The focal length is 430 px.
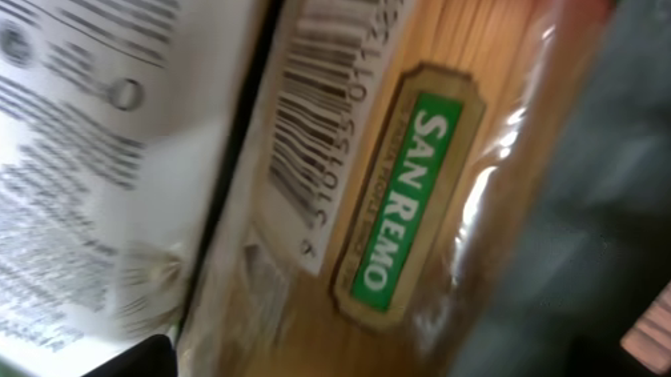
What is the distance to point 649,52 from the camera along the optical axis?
10.6 cm

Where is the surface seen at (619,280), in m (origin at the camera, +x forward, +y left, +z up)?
(0.116, -0.081, -0.026)

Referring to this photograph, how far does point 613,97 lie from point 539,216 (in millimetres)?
36

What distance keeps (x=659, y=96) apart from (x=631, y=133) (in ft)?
0.04

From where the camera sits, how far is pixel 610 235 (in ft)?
0.38

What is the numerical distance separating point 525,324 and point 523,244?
0.081 feet

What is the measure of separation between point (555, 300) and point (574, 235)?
20mm

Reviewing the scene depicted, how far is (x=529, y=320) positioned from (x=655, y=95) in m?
0.07

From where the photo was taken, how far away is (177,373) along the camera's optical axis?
0.323 ft

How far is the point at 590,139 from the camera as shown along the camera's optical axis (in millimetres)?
111

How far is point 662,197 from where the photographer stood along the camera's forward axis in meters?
0.11

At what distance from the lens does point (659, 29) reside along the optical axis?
0.342 feet

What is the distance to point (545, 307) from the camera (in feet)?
0.40

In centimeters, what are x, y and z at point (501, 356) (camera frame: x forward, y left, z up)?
(12.4, -4.9, -5.0)

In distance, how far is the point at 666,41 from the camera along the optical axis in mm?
105

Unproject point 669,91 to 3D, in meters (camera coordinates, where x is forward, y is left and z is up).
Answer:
(0.107, -0.086, 0.025)

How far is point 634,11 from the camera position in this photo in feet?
0.34
